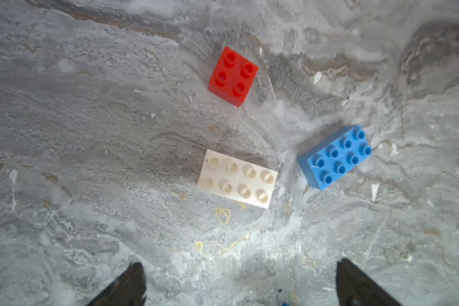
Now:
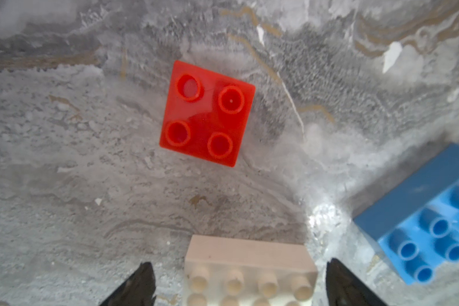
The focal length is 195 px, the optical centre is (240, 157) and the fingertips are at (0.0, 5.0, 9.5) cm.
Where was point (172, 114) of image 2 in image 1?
[221, 67]
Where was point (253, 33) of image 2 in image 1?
[257, 49]
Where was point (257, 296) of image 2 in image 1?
[244, 178]
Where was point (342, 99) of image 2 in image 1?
[294, 91]
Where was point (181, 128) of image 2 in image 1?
[224, 74]
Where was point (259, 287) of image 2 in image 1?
[247, 171]
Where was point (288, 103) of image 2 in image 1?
[269, 86]
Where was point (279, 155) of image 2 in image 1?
[262, 112]
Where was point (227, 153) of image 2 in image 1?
[243, 92]
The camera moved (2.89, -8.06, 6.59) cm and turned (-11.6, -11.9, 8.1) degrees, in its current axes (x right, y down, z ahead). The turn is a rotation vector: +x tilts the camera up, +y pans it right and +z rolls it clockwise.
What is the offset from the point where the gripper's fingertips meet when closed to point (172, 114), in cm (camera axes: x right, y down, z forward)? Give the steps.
In image 1: (221, 67)
Lens distortion: small, but non-square pixels can throw off triangulation
Depth: about 7.6 cm
Right of the camera = (x - centre x) * depth / focal length = (172 - 240) * 7.6 / 195 = -2.7 cm
Down from the camera = (y - centre y) * depth / focal length = (114 - 157) * 7.6 / 195 = -1.7 cm
From the fingertips = (right, down, depth) - fingertips = (-2.7, -1.7, 7.6) - (0.0, 5.0, 9.5) = (-2.7, -6.7, -1.9) cm
Between the fingers? no
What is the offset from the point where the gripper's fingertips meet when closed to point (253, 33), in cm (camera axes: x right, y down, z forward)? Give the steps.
In image 1: (257, 49)
Lens distortion: small, but non-square pixels can throw off triangulation
Depth: about 8.9 cm
Right of the camera: about 0.6 cm
Down from the camera: about -5.3 cm
From the fingertips = (right, down, depth) - fingertips = (0.6, -5.3, 8.9) - (0.0, 5.0, 9.5) = (0.6, -10.3, -0.6) cm
Between the fingers? no
